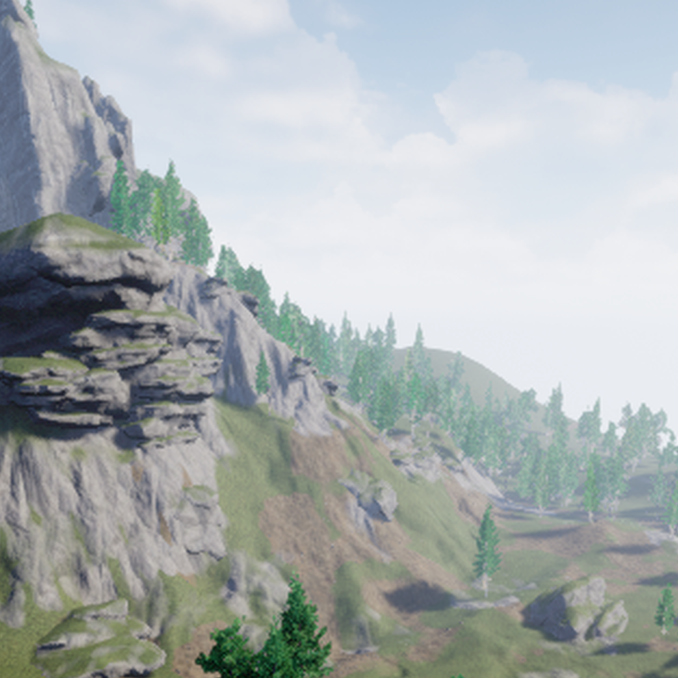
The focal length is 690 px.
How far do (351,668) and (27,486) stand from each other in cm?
3965

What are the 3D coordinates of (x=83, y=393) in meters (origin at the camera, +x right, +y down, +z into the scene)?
(-27.99, 6.87, 79.79)

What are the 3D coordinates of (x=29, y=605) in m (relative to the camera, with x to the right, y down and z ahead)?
(-30.48, 26.69, 67.22)

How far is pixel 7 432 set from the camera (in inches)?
2999

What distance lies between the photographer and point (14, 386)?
76.2 meters

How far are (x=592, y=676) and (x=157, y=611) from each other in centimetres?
4814

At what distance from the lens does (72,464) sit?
258 ft

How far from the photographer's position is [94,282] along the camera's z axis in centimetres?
8145

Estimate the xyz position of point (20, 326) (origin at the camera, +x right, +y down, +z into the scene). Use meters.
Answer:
(-35.17, -0.34, 82.67)

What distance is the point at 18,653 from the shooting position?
63.1m

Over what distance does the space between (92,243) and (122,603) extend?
1566 inches

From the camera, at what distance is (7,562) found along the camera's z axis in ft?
229

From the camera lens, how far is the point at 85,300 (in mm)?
81800

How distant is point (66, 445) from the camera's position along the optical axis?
79712 mm

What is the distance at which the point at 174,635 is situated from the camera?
7045 centimetres

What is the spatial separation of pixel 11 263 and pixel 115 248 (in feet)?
35.2
